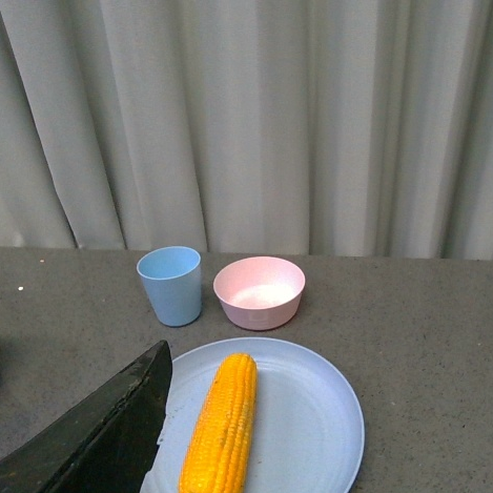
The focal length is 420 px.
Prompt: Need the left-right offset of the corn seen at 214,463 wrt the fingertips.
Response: Left: 0.075 metres

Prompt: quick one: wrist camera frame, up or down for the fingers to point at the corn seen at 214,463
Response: Down

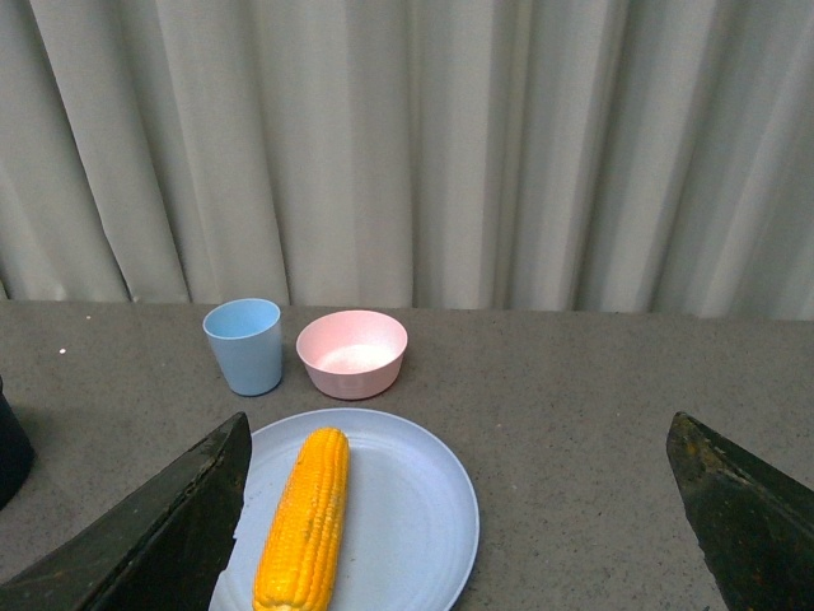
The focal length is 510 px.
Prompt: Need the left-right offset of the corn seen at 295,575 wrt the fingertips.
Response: Left: 0.078 metres

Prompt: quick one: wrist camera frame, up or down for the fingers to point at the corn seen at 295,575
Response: Down

